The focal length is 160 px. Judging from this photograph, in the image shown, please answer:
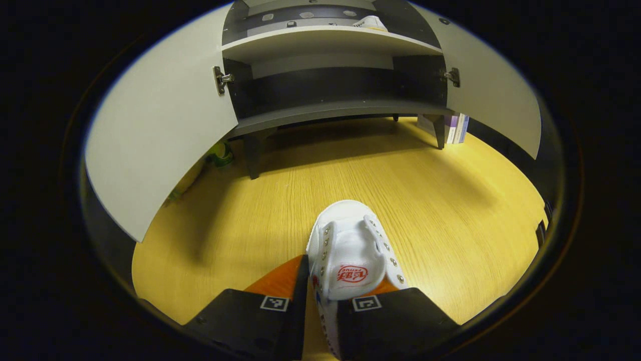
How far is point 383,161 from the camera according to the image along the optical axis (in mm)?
305

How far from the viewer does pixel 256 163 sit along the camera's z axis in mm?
292

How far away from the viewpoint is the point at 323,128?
47.6cm

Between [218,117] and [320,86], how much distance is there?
0.362 metres

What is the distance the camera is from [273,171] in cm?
31.7

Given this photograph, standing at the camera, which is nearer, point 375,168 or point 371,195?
point 371,195

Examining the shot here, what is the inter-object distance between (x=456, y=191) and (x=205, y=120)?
40.0 centimetres

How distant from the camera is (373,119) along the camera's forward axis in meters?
0.516

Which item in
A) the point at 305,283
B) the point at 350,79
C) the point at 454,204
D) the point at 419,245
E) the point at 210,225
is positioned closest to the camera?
the point at 305,283

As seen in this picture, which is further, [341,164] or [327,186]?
[341,164]

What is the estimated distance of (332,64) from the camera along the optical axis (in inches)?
14.53

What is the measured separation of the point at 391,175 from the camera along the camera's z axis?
0.876ft

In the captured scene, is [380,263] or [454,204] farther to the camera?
[454,204]

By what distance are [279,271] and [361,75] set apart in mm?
570

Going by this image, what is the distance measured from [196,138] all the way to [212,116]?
51mm

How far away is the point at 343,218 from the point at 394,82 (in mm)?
533

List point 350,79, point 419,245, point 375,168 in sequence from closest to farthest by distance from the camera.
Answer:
point 419,245 < point 375,168 < point 350,79

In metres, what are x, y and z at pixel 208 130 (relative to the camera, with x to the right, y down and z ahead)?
(-0.133, -0.069, 0.147)

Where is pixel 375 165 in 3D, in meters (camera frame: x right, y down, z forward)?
(0.108, -0.033, 0.295)

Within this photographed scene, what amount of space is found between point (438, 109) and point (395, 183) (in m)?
0.200

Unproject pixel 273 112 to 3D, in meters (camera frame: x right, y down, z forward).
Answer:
(-0.086, -0.144, 0.261)

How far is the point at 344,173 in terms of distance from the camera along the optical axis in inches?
11.31

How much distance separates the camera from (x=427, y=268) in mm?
127
